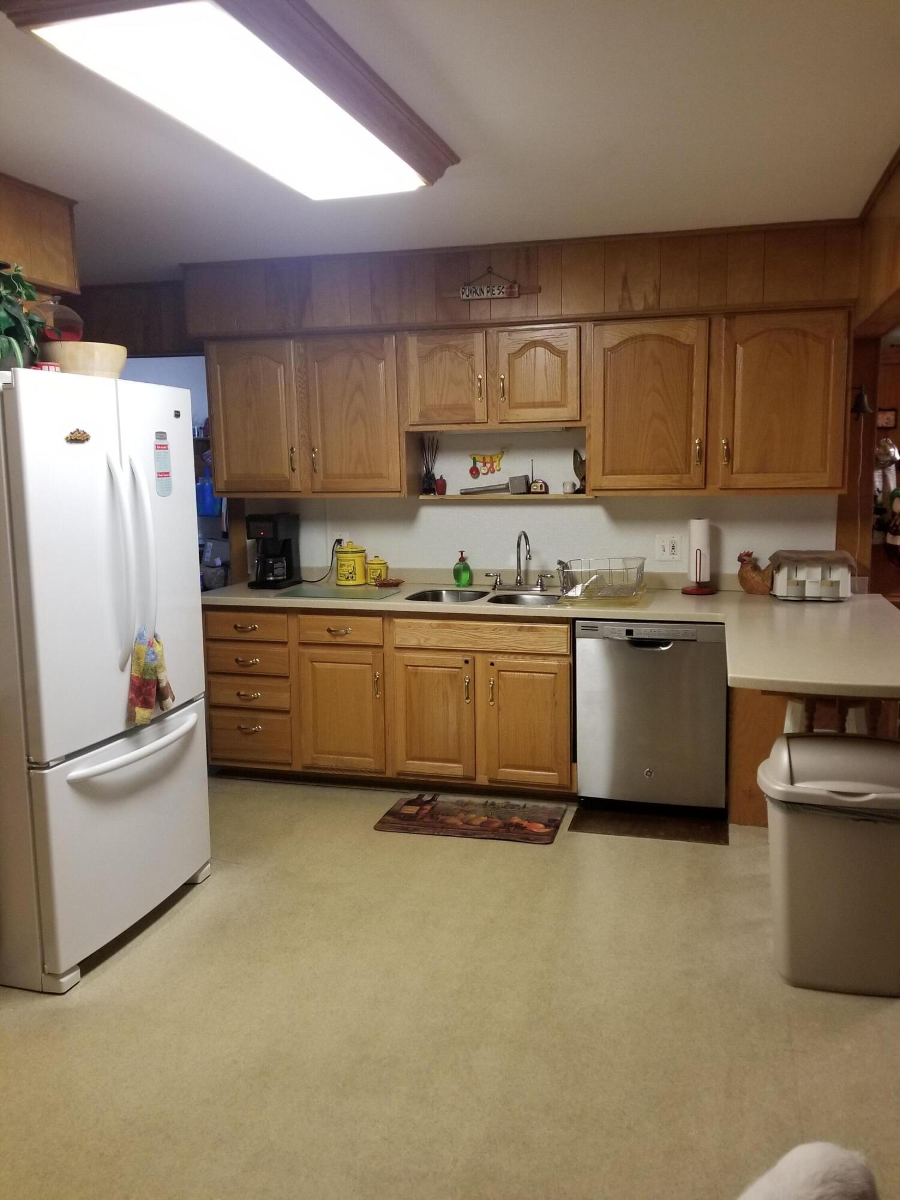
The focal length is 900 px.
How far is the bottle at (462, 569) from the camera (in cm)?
441.5
